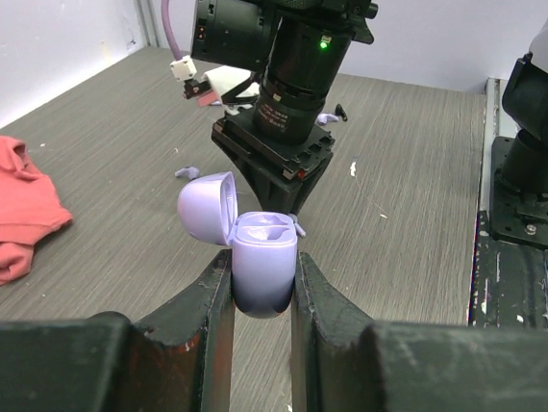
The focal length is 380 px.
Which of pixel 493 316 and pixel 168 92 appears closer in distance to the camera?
pixel 493 316

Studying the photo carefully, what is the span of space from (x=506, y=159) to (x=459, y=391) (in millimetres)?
490

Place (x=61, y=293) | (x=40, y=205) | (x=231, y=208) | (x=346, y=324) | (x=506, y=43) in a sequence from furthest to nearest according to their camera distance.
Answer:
(x=506, y=43) > (x=40, y=205) > (x=61, y=293) > (x=231, y=208) > (x=346, y=324)

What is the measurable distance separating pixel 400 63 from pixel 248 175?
482 mm

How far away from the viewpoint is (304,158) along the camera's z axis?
34.0 cm

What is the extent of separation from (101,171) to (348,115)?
37.4cm

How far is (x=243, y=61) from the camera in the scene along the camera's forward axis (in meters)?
0.277

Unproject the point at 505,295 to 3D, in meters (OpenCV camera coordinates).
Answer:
(0.212, 0.082, 0.345)

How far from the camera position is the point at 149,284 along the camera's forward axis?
0.363 metres

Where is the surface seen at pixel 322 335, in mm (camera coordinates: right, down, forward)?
(9, 24, 68)

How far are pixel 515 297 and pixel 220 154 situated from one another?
1.245 ft

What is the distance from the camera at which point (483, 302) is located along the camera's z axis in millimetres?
340

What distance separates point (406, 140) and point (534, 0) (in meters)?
0.309

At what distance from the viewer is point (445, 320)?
328 mm

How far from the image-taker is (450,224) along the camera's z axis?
41.5 centimetres

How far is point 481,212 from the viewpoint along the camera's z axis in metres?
0.427

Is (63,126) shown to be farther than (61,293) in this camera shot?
Yes

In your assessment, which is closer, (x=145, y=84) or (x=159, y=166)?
(x=159, y=166)

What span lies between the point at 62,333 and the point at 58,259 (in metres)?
0.414

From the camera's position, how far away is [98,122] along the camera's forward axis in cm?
60.0

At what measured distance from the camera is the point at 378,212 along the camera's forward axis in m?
0.431

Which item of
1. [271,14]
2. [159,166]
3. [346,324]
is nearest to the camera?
[346,324]

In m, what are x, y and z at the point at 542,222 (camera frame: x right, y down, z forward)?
(0.284, 0.018, 0.400)
